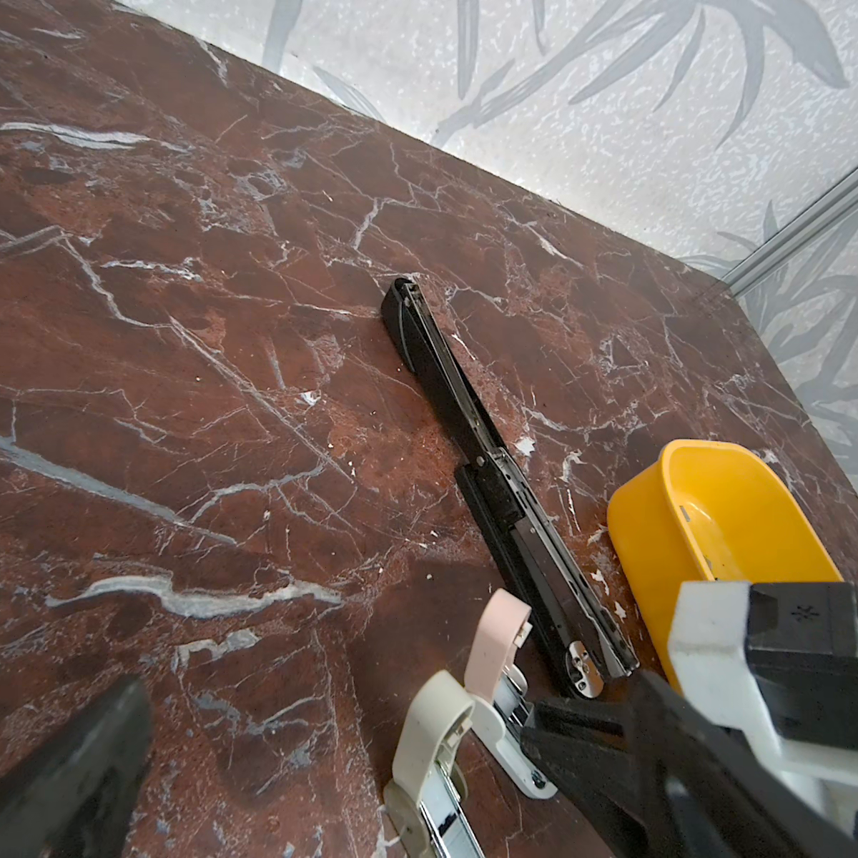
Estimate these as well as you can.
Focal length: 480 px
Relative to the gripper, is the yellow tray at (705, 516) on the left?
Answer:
No.
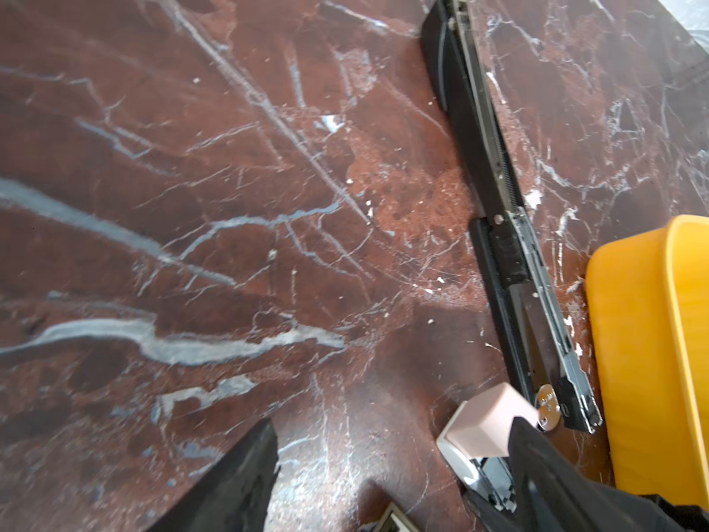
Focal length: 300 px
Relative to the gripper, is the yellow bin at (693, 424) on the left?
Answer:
No.
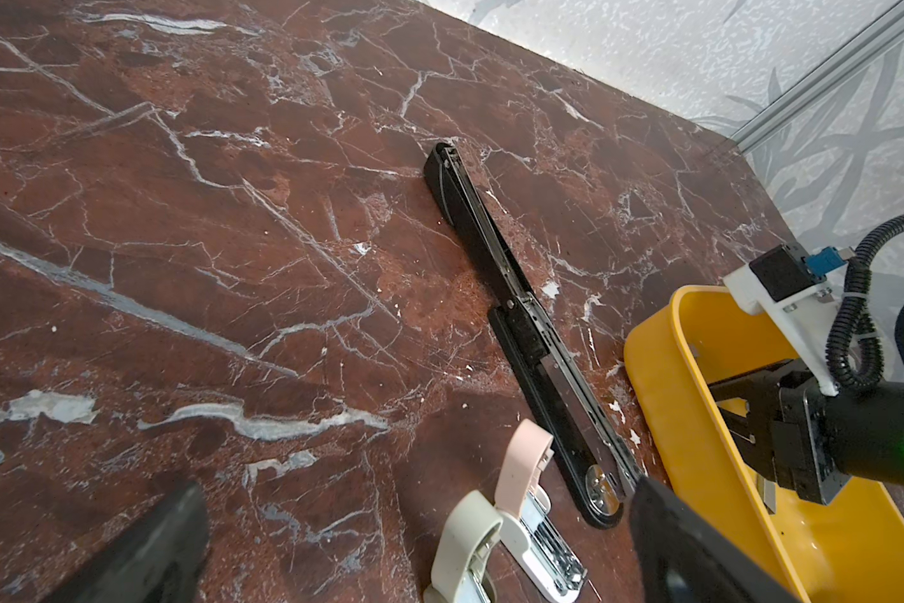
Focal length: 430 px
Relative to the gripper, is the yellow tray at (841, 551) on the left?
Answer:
No.
